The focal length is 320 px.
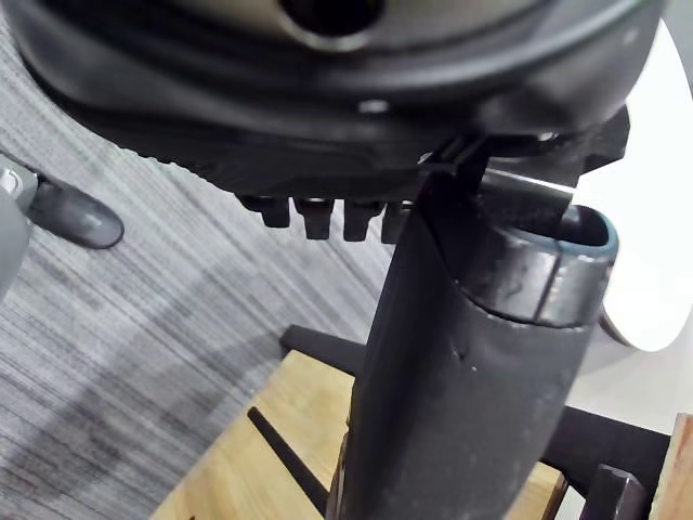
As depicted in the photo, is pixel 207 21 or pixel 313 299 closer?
pixel 207 21

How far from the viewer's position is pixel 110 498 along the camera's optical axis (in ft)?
1.921

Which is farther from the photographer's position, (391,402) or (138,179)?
(138,179)

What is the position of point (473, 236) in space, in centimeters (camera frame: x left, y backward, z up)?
(-1.8, -5.1, 0.6)

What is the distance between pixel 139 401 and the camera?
22.78 inches

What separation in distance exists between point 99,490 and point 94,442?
3.86 inches

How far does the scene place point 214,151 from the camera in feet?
0.197

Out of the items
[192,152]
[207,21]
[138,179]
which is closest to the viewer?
[207,21]

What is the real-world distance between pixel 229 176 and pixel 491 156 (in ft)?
0.185

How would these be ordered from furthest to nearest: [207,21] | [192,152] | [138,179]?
1. [138,179]
2. [192,152]
3. [207,21]

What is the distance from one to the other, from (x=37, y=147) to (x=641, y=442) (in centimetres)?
75.0

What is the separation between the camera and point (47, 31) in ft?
0.145

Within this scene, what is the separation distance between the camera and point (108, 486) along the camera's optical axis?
22.88 inches

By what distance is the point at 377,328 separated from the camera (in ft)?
0.248

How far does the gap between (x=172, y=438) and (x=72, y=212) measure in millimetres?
424

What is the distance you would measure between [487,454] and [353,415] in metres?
0.032

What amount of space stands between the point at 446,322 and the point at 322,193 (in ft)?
0.161

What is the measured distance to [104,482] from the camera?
57.7 cm

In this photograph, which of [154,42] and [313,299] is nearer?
[154,42]

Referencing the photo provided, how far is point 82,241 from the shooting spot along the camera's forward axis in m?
0.502

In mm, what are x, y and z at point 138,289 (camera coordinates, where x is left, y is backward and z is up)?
(372, -555, -20)

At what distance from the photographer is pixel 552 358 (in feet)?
0.182

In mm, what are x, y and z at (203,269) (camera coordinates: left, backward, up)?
(282, -594, 15)
